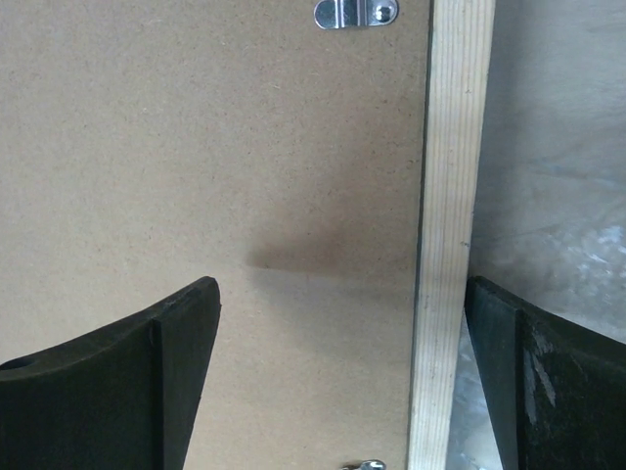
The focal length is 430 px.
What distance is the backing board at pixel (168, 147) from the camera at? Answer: 6.5in
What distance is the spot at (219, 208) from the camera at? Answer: 6.6in
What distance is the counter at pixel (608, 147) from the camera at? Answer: 4.6in
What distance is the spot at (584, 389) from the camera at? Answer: 2.8in
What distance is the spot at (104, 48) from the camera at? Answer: 6.2in
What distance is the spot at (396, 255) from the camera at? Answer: 5.9in
